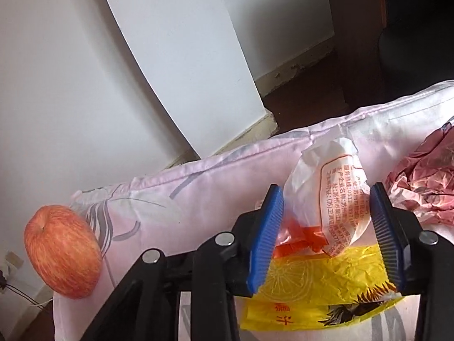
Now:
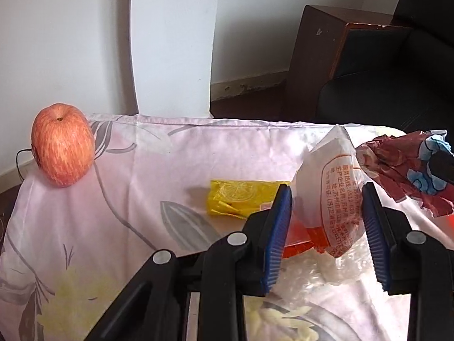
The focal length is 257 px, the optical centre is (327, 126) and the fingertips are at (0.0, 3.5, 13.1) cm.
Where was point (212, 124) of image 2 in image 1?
[222, 162]
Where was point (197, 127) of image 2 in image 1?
[204, 173]
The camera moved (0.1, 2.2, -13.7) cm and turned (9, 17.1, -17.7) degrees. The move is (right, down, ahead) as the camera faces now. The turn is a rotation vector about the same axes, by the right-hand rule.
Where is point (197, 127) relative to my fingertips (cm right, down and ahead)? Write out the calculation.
Same point in image 1: (204, 173)
Lens distortion: noticeable, but triangulation still works here
Without the rotation = (204, 173) rotated by (-9, -17.1, 17.7) degrees = (65, 167)
Disparity in x = 65 − 197 = -132 px
Pixels from centre = 65 − 327 = -262 px
Depth = (focal length × move right − pixels from centre × move ahead) / disparity = (257 × 0.1 − (-262) × (-13.7)) / (-132) = (25.7 − 3589.4) / (-132) = -3563.7 / (-132) = 27.0 cm
Right of the camera ≈ -15.0 cm
Down from the camera ≈ 0.1 cm
From the fingertips = (right, down, depth) − fingertips = (-15.0, 0.1, 27.0) − (0.0, 3.5, 13.1) = (-15.0, -3.4, 13.9) cm
Would the fingertips close on that exact spot? no
